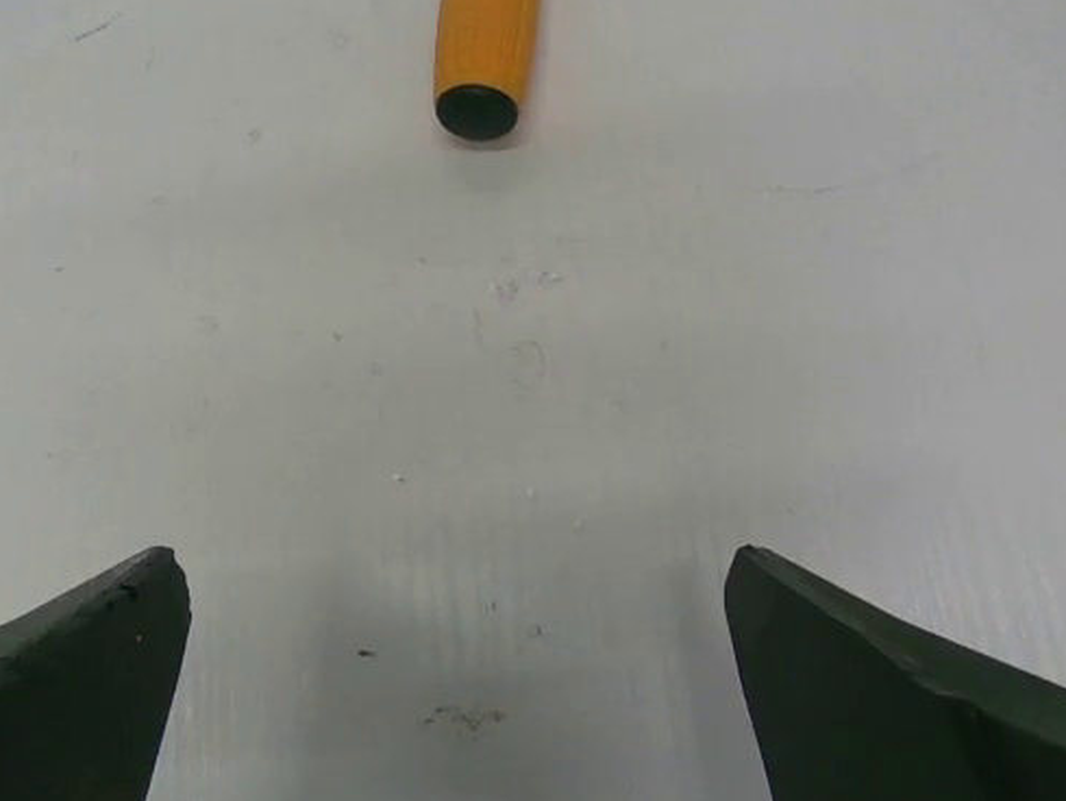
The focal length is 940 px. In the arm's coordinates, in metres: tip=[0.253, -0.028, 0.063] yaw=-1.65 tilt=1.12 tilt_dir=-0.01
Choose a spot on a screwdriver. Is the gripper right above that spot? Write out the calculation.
Screwdriver: pixel (494, 96)
Going straight down, the gripper lands at: (491, 582)
Error right in the image: about 0.003 m
Error up in the image: about 0.108 m
Image right, in the arm's axes = (cos(yaw), sin(yaw)) = (cos(-1.65), sin(-1.65)) = (-0.079, -0.997)
Image up, in the arm's axes = (-sin(yaw), cos(yaw)) = (0.997, -0.079)
Move = error right * image right + error up * image up = 0.003 * (-0.079, -0.997) + 0.108 * (0.997, -0.079) = (0.107, -0.012) m
Goal = tip + move = (0.253, -0.028) + (0.107, -0.012) = (0.360, -0.040) m
Distance to move = sqrt(0.107^2 + (-0.012)^2) = 0.108 m
Lined up (within 0.02 m)? 0.108 >= 0.02, so no
